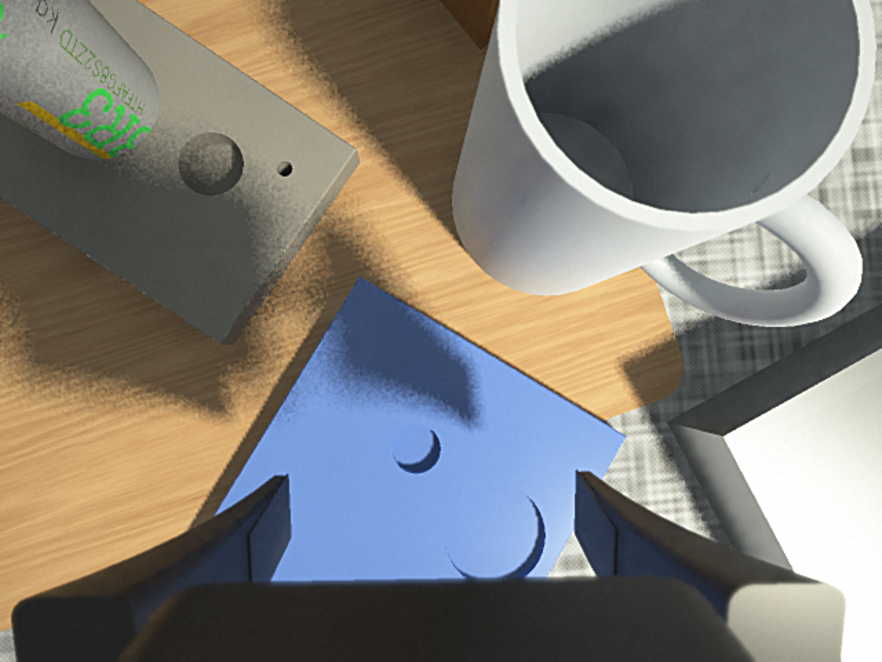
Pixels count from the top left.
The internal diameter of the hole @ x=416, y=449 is 1.6 cm.
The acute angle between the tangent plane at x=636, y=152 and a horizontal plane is 90 degrees.
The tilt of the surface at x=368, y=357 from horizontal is 0 degrees.
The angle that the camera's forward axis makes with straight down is 4 degrees.
